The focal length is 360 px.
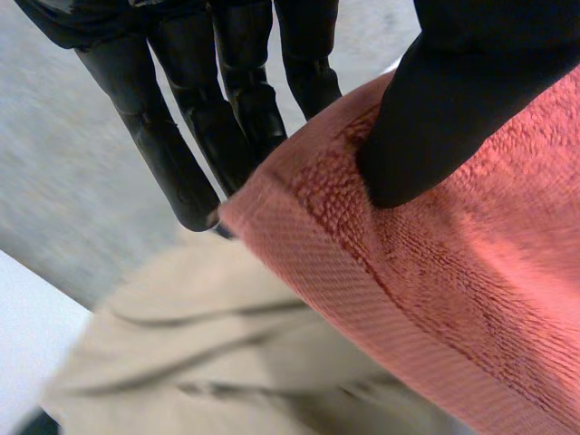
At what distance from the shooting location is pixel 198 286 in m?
0.330

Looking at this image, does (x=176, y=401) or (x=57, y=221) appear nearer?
(x=176, y=401)

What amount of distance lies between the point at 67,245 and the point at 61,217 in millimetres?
48

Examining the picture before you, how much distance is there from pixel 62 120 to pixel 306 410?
0.545 m

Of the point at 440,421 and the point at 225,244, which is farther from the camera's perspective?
the point at 225,244

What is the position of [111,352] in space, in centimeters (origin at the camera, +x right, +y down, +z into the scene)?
(-16.0, 11.8, 31.5)

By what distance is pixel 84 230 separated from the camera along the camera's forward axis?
59.4 cm

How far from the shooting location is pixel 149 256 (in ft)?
2.133

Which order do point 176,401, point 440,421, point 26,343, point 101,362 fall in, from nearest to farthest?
point 440,421 → point 176,401 → point 101,362 → point 26,343

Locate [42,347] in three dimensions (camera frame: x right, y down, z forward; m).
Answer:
(-0.367, 0.187, 0.519)

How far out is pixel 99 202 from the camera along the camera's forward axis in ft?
1.933

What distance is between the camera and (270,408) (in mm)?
232

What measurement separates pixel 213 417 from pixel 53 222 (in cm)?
48.8

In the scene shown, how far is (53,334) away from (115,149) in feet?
1.004

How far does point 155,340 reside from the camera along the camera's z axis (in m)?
0.304

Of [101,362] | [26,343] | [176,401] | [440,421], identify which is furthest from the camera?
[26,343]

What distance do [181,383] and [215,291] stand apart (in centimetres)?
8.0

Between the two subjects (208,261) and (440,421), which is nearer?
(440,421)

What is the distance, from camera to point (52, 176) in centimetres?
55.2

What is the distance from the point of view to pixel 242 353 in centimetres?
26.2

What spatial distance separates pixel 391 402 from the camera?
0.724 feet

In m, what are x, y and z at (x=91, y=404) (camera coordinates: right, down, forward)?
(-0.161, 0.148, 0.283)

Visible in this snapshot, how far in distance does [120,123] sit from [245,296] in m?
0.421
